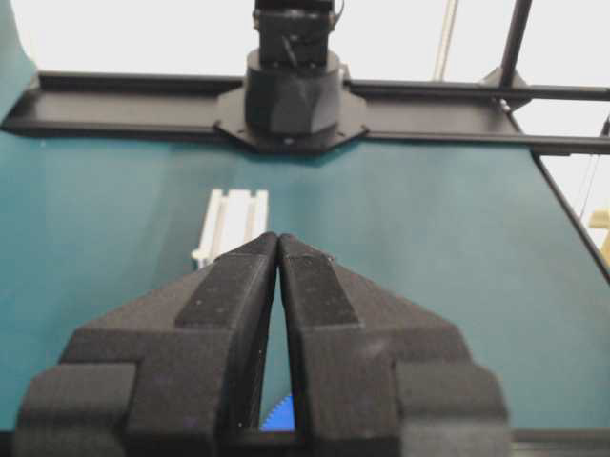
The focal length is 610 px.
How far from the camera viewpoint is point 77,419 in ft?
0.24

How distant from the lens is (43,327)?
0.51m

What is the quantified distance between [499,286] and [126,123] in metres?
0.54

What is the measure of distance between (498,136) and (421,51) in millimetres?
450

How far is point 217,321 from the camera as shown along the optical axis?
3.97 inches

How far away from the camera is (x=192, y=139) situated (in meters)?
0.82

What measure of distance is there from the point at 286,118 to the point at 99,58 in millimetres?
573

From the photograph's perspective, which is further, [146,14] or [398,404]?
[146,14]

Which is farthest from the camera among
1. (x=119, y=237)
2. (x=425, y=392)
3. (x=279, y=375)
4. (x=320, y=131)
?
(x=320, y=131)

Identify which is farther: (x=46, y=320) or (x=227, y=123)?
(x=227, y=123)

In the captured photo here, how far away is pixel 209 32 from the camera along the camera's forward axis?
3.775ft

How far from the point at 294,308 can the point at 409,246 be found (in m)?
0.52

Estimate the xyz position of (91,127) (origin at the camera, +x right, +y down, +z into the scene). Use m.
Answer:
(-0.276, -0.134, 0.828)

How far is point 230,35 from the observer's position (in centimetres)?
115.4

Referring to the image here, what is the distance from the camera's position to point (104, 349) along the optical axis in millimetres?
90

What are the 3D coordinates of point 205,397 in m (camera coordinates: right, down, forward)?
(-0.013, 0.025, 0.087)

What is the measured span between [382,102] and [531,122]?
1.049ft

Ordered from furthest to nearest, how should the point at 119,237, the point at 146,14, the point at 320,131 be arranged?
the point at 146,14
the point at 320,131
the point at 119,237

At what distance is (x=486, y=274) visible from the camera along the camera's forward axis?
0.58 metres

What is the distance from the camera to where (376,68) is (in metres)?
1.25

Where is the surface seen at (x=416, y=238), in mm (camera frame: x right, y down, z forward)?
(128, 14, 630)

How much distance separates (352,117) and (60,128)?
40.3 cm

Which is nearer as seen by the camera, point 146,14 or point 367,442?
point 367,442
